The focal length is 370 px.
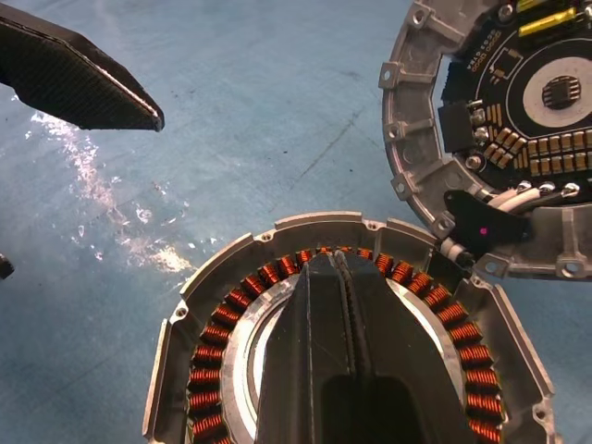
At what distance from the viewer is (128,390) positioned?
0.392 feet

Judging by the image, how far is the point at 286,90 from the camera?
0.232 metres

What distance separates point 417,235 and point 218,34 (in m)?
0.261

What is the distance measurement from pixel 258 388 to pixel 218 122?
0.163 metres

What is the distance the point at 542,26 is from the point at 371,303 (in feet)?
0.246

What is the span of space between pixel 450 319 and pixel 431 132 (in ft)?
0.173

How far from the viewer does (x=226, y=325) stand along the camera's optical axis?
0.103 meters

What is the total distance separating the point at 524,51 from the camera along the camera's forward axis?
3.46 inches

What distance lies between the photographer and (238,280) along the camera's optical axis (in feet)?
0.367

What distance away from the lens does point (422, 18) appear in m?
0.099

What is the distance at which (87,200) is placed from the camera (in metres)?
0.180

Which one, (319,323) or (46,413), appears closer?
(319,323)

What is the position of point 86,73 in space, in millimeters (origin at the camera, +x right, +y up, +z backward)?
(-56, 41, -99)

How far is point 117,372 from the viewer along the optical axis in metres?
0.124

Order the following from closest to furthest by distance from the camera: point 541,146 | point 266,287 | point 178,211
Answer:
point 541,146
point 266,287
point 178,211

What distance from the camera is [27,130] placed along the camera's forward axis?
222 mm

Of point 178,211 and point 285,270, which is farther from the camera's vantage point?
point 178,211

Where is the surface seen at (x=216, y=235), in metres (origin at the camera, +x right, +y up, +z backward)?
(-0.033, -0.006, -0.160)

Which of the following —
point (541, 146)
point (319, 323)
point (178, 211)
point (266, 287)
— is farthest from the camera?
point (178, 211)

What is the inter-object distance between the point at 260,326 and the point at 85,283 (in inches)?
3.53

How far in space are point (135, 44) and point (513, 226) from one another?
1.011 feet

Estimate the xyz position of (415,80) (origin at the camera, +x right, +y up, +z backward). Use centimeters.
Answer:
(3.5, 4.0, -10.3)

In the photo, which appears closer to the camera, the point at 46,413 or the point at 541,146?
the point at 541,146
